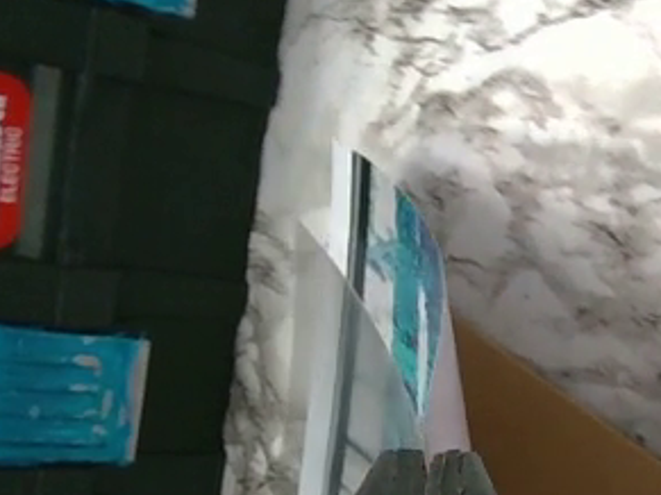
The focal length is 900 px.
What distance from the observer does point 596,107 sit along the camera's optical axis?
30.2cm

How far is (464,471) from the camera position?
12.4 cm

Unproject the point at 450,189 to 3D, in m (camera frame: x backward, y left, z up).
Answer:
(-0.368, -0.050, 0.023)

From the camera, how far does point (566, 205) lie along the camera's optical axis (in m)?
0.309

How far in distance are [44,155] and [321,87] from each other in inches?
5.35

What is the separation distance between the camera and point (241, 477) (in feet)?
1.668

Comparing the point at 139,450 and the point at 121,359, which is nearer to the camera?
the point at 121,359

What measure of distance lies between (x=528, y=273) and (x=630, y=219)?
5.0 cm

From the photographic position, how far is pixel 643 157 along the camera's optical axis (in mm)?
281

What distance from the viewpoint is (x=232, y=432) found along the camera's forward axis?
0.525 meters

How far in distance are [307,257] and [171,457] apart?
0.459 ft

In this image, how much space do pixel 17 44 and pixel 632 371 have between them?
30.6cm

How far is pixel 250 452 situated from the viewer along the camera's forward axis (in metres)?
0.502

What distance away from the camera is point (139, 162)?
47.0 cm

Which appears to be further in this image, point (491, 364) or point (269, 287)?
point (269, 287)

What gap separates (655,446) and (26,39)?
324 mm

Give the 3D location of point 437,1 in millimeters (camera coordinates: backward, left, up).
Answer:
(-393, -47, 105)

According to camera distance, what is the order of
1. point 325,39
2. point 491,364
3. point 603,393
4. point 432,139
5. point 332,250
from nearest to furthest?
point 603,393, point 491,364, point 432,139, point 332,250, point 325,39

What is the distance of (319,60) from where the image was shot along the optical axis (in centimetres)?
47.7

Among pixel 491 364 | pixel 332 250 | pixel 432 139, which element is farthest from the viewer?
pixel 332 250

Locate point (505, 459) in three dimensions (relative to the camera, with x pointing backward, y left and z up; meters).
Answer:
(-0.300, -0.060, -0.074)

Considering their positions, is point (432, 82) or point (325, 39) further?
point (325, 39)

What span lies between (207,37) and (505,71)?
7.47 inches
